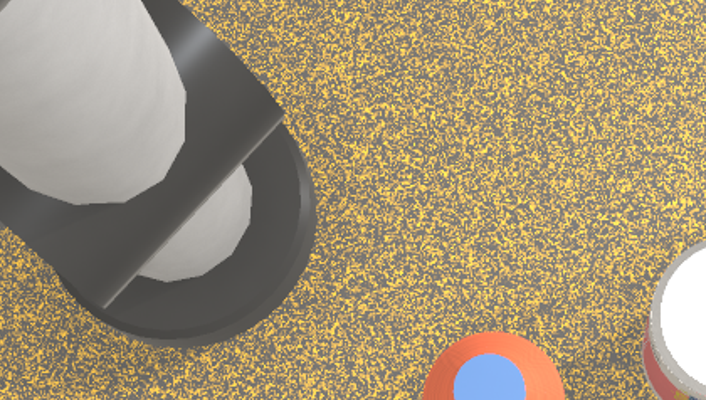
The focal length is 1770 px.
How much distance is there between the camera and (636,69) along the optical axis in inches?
35.75

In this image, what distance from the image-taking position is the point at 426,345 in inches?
34.92

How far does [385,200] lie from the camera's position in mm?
907

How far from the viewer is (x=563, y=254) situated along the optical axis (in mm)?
890

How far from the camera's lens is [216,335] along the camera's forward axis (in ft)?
2.879

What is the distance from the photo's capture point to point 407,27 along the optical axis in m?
0.928

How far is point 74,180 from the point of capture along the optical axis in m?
0.660

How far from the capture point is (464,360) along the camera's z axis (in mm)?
768
